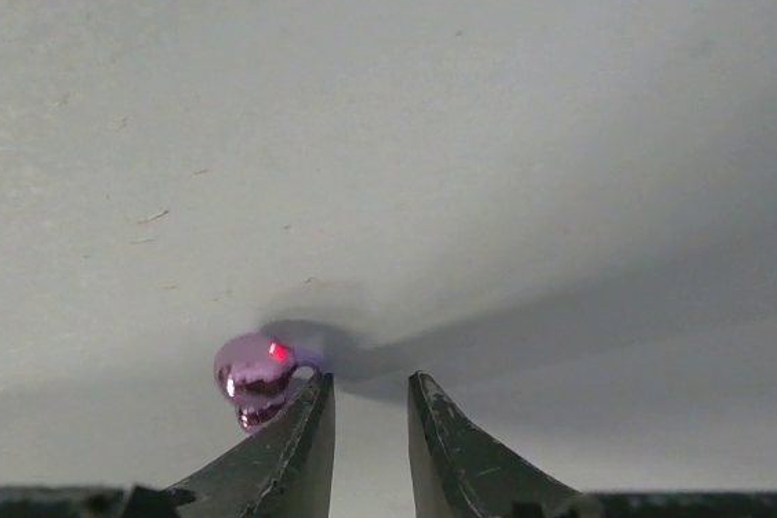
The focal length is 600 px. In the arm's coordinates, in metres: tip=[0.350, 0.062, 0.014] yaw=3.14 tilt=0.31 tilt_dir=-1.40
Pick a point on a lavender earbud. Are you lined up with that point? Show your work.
Lavender earbud: at (256, 363)
Going straight down, the gripper lands at: (370, 375)
Error right in the image ~ -0.029 m
Error up in the image ~ 0.004 m
Image right, in the arm's axes = (cos(yaw), sin(yaw)) = (cos(3.14), sin(3.14)) = (-1.000, 0.002)
Image up, in the arm's axes = (-sin(yaw), cos(yaw)) = (-0.002, -1.000)
Move = error right * image right + error up * image up = -0.029 * (-1.000, 0.002) + 0.004 * (-0.002, -1.000) = (0.029, -0.004) m
Target = tip + move = (0.350, 0.062) + (0.029, -0.004) = (0.379, 0.058) m
Distance to move = sqrt(0.029**2 + (-0.004)**2) = 0.029 m
Lined up (within 0.02 m)? 0.029 >= 0.02, so no
